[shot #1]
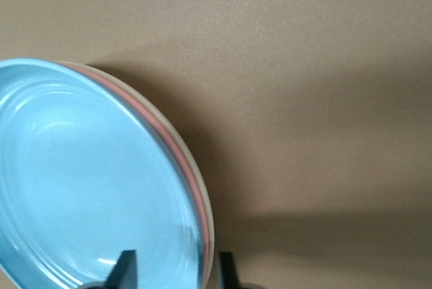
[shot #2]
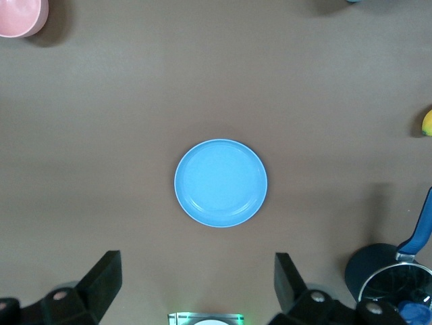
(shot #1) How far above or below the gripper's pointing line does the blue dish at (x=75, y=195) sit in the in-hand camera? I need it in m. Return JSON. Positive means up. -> {"up_m": 0.026}
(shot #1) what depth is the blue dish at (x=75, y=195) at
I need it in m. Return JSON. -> {"estimate_m": 0.215}
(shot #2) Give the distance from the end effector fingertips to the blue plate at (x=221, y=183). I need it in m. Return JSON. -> {"estimate_m": 0.418}
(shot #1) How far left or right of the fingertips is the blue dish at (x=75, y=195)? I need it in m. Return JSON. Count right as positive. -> {"right_m": -0.074}
